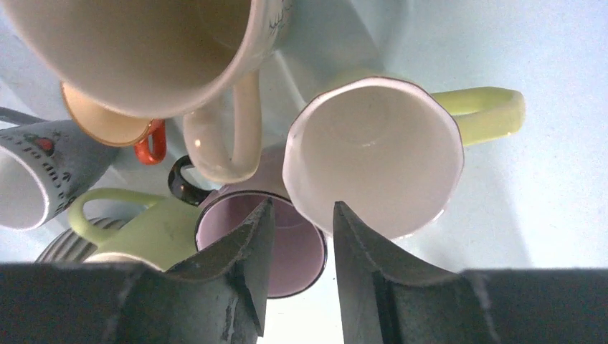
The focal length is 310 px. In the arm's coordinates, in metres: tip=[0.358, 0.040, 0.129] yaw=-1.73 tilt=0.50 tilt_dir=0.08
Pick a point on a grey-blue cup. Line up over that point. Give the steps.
Grey-blue cup: pixel (56, 161)
Spot straight below the gripper: (305, 199)
Error right in the image ~ -0.177 m
Error up in the image ~ -0.001 m
Image right, in the arm's axes = (cos(yaw), sin(yaw)) = (cos(-1.73), sin(-1.73)) = (-0.159, -0.987)
Image up, in the arm's axes = (-sin(yaw), cos(yaw)) = (0.987, -0.159)
Move = error right * image right + error up * image up = -0.177 * (-0.159, -0.987) + (-0.001) * (0.987, -0.159) = (0.027, 0.175) m
New position = tip + move = (0.358, 0.040) + (0.027, 0.175) = (0.385, 0.215) m
Length of the move = sqrt(0.027**2 + 0.175**2) = 0.177 m
Lined up before moving (within 0.02 m)? 0.177 >= 0.02, so no
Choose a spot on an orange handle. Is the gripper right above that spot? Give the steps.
Orange handle: pixel (148, 158)
Spot straight below the gripper: (305, 199)
Error right in the image ~ -0.124 m
Error up in the image ~ -0.005 m (as if seen from straight overhead; perspective puts the point's pixel above the landing spot)
Image right, in the arm's axes = (cos(yaw), sin(yaw)) = (cos(-1.73), sin(-1.73)) = (-0.159, -0.987)
Image up, in the arm's axes = (-sin(yaw), cos(yaw)) = (0.987, -0.159)
Move = error right * image right + error up * image up = -0.124 * (-0.159, -0.987) + (-0.005) * (0.987, -0.159) = (0.015, 0.123) m
New position = tip + move = (0.358, 0.040) + (0.015, 0.123) = (0.373, 0.163) m
Length of the move = sqrt(0.015**2 + 0.123**2) = 0.124 m
Lined up (within 0.02 m)? 0.124 >= 0.02, so no
